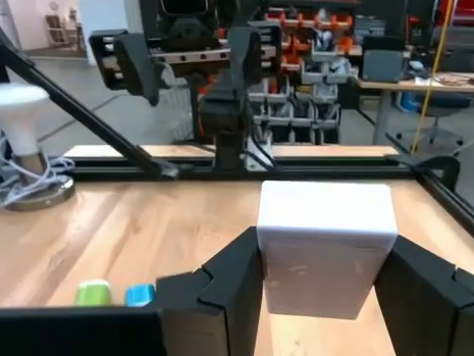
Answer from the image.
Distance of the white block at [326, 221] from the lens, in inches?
Depth: 3 in.
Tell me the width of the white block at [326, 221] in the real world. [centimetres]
It measures about 3 cm.
